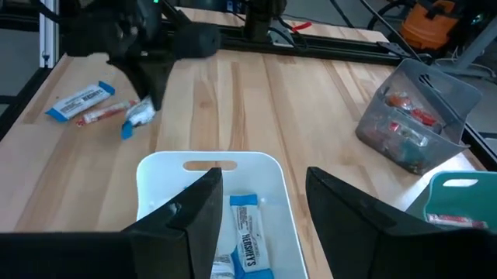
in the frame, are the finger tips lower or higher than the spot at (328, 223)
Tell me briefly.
The finger tips are higher in the frame.
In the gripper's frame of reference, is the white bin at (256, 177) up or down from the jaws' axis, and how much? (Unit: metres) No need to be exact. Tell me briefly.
It's 0.09m down in the gripper's frame.
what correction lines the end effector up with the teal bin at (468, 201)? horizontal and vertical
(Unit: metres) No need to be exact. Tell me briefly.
Shift 0.28m to the right and 0.14m down.
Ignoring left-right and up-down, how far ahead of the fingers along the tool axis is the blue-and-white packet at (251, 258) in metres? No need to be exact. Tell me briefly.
Around 0.10m to go.
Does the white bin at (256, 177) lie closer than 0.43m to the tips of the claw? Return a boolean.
True
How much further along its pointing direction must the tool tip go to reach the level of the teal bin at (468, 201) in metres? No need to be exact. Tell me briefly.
Estimated 0.18m.
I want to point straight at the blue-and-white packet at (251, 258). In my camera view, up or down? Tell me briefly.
Go down.
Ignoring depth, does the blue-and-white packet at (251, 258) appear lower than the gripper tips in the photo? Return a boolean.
True.
